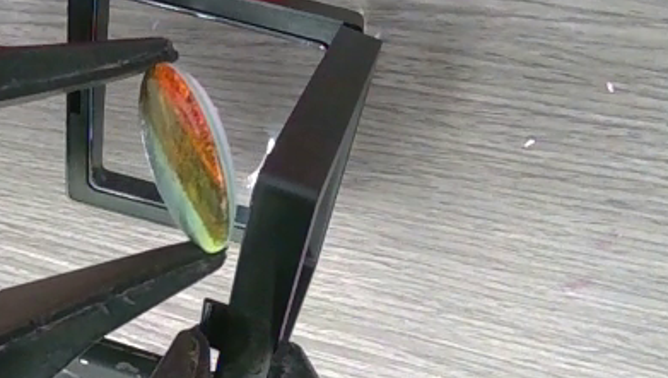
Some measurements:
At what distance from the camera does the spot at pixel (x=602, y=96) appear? 19.5 centimetres
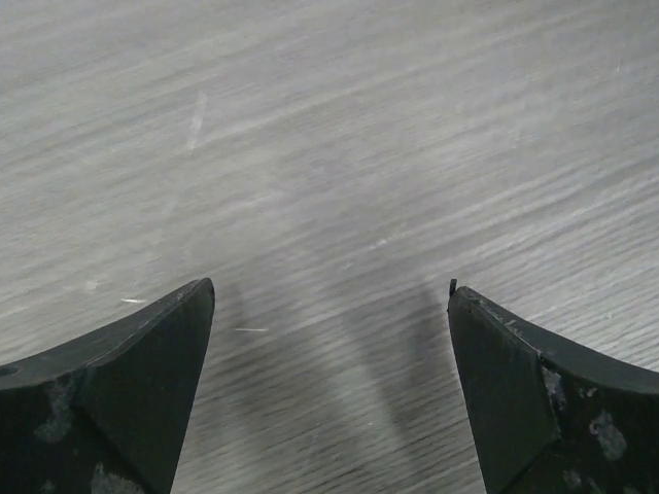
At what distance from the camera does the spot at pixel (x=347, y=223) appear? 18.3 centimetres
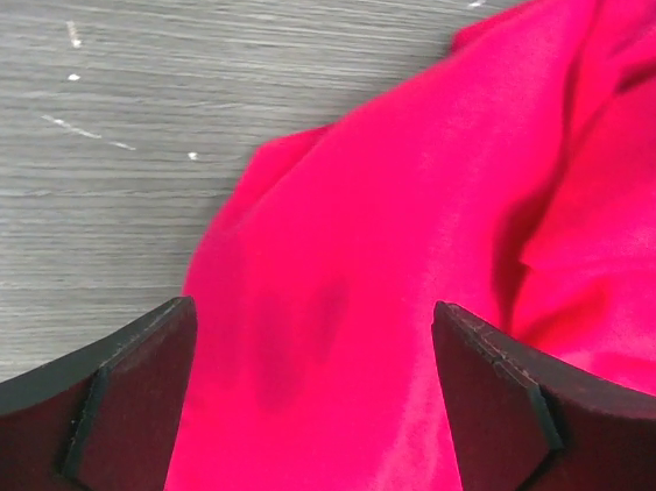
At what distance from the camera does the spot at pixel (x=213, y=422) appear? 17.9 centimetres
